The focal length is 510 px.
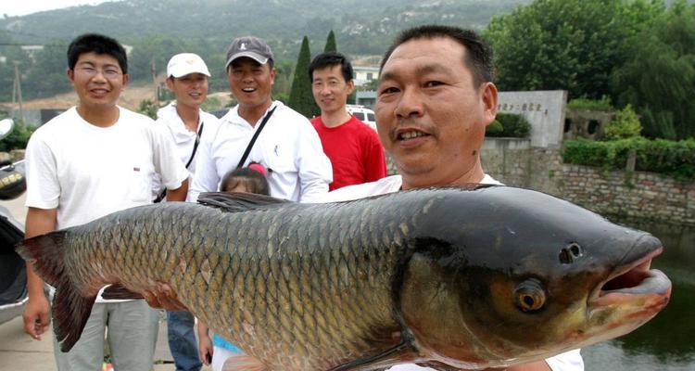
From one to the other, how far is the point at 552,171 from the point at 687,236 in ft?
21.5

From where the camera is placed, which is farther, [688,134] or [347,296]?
[688,134]

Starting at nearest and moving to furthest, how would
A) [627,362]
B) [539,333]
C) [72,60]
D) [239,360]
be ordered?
[539,333]
[239,360]
[72,60]
[627,362]

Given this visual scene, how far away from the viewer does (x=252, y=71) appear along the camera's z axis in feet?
11.6

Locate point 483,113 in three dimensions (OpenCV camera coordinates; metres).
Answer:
(0.44, -0.23, 1.65)

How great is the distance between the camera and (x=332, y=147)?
4.31m

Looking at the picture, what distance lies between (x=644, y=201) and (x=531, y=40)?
1506 cm

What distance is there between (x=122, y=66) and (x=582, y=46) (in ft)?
115

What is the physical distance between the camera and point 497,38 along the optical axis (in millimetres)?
38469

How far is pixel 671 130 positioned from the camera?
88.6 ft

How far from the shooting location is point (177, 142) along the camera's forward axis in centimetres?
466

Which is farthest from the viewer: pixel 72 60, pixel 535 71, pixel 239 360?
pixel 535 71

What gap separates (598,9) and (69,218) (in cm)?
3829

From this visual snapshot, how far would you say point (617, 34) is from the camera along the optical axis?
3369 cm

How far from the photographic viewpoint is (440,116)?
4.99 feet

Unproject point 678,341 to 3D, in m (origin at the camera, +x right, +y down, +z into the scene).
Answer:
(7.09, 3.34, 10.99)

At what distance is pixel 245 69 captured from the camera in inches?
140

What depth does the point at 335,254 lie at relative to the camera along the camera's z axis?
1322 millimetres

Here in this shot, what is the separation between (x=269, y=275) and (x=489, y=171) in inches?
1006

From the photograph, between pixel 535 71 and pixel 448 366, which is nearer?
pixel 448 366

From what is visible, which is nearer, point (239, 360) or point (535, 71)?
point (239, 360)

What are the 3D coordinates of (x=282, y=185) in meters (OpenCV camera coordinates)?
(-0.41, 0.00, 3.26)

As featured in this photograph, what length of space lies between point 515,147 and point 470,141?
25716 millimetres
